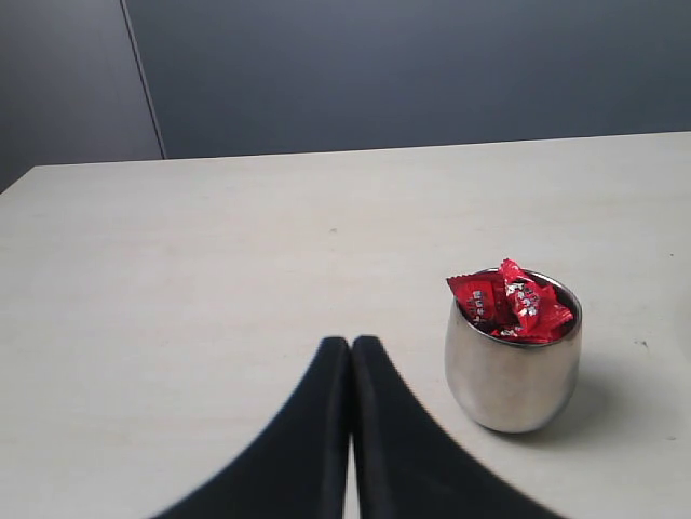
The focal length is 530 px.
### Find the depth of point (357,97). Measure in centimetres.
97.3 cm

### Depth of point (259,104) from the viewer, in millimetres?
983 mm

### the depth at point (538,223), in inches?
21.4 in

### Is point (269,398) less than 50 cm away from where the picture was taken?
Yes

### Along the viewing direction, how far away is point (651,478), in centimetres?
30.0 cm

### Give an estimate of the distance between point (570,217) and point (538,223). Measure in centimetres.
3.7 cm

